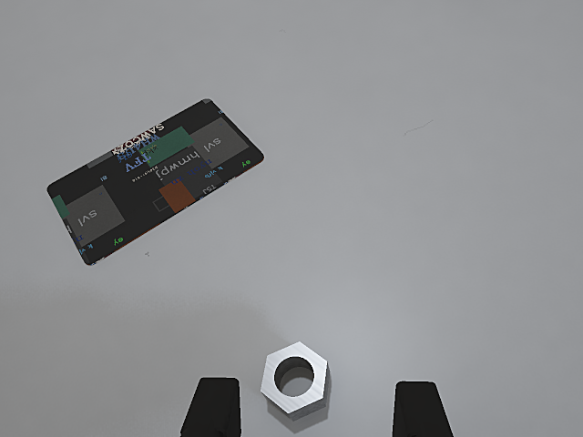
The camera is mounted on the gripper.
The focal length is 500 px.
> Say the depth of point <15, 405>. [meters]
Roughly 0.17 meters
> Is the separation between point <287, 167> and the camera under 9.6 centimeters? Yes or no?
No
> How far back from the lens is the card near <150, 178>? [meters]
Roughly 0.22 meters
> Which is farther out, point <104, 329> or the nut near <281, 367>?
Point <104, 329>
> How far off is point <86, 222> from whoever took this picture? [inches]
Roughly 8 inches
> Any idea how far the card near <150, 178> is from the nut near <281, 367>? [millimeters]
Roughly 108 millimeters
